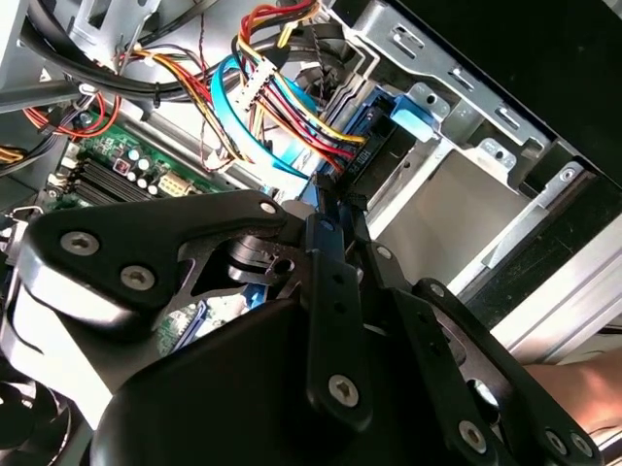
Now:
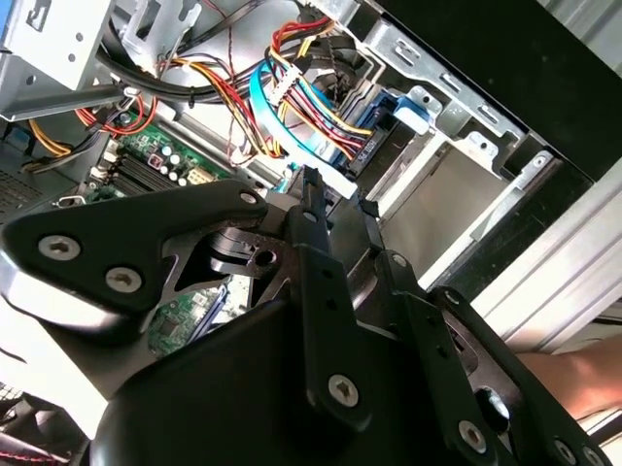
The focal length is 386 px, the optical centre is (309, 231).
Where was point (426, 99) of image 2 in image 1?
[430, 99]
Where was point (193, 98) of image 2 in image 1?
[159, 96]
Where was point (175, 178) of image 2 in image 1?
[144, 185]
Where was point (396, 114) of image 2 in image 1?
[393, 117]
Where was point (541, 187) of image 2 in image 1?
[569, 206]
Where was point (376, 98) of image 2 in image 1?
[369, 97]
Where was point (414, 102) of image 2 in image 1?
[415, 103]
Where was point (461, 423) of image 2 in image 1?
on the gripper
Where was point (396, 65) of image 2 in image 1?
[394, 57]
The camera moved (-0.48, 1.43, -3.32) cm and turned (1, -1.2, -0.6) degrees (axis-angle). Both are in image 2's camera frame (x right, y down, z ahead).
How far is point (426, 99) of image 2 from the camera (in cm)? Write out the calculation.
Same point in image 1: (430, 99)
Lens distortion: small
With the camera's turn undone = (430, 99) rotated by (-1, 1.2, 0.6) degrees = (440, 107)
Disparity in x = 440 - 426 = 14 px
Pixels from centre = 440 - 309 = 131 px
Depth = (focal length * move right - pixels from centre * move ahead) / disparity = (386 * (-0.48) - 131 * (-3.32)) / 14 = (-185.28 - (-434.92)) / 14 = 249.64 / 14 = 17.8 cm
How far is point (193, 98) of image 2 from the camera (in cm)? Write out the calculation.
Same point in image 1: (159, 96)
Lens distortion: small
With the camera's turn undone = (159, 96) rotated by (-1, 1.2, 0.6) degrees = (170, 103)
Disparity in x = 170 - 193 = -23 px
Pixels from centre = 170 - 309 = -139 px
Depth = (focal length * move right - pixels from centre * move ahead) / disparity = (386 * (-0.48) - (-139) * (-3.32)) / (-23) = (-185.28 - 461.48) / (-23) = -646.76 / (-23) = 28.1 cm
